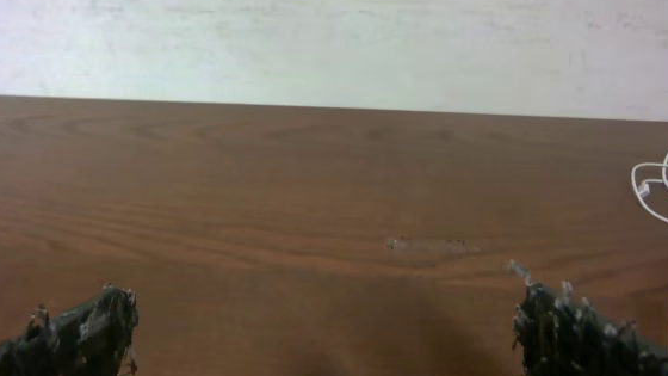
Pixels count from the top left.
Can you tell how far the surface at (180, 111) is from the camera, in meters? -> 0.585m
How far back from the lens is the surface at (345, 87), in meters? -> 0.593m
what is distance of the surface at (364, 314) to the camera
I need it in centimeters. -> 28.5cm
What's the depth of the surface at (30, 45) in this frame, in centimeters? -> 59.5cm
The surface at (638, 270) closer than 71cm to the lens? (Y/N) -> Y
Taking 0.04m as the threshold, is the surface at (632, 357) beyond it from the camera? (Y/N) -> Y
